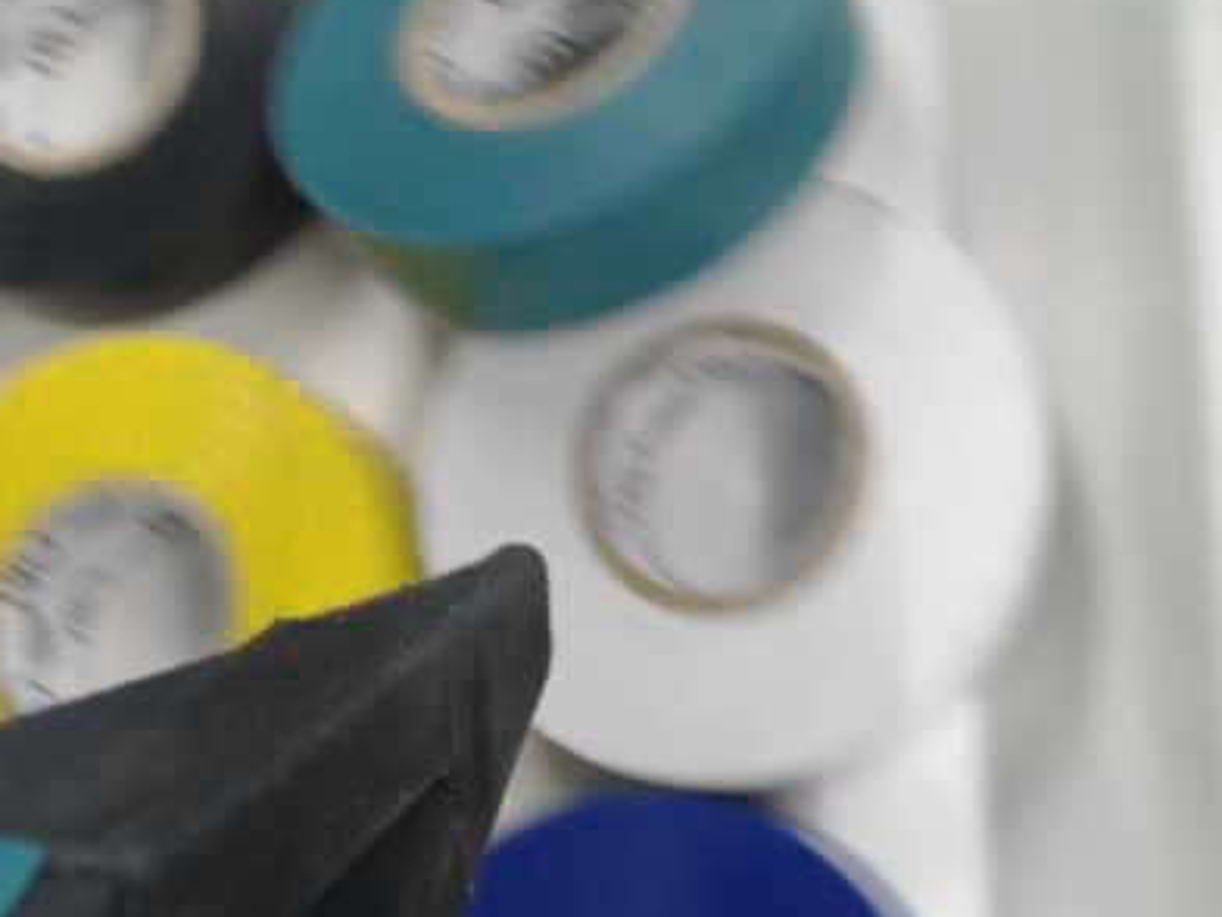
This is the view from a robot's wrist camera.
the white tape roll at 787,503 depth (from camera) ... 25.1 cm
